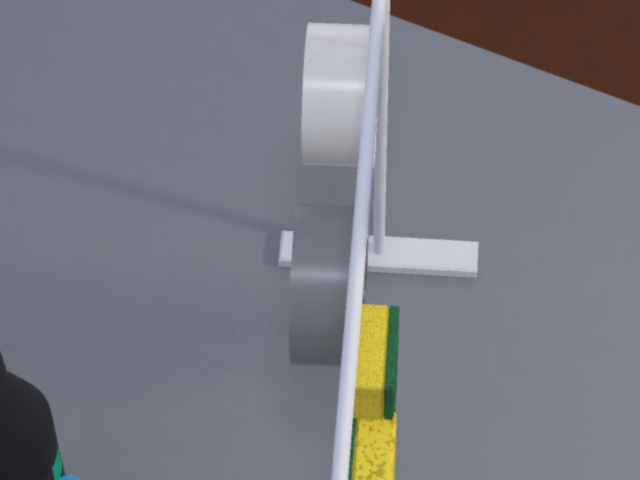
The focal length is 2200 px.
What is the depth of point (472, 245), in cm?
177.5
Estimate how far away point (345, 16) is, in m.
1.931
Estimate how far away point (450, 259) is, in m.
1.768
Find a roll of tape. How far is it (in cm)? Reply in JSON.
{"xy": [333, 93], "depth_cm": 144.9}
